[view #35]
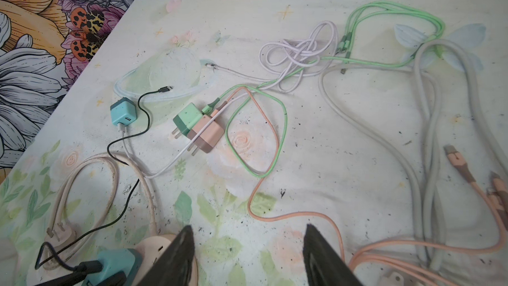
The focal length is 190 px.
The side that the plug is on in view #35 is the left.
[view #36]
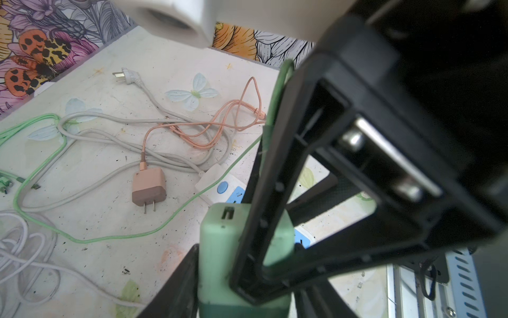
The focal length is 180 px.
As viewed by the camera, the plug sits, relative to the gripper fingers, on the left.
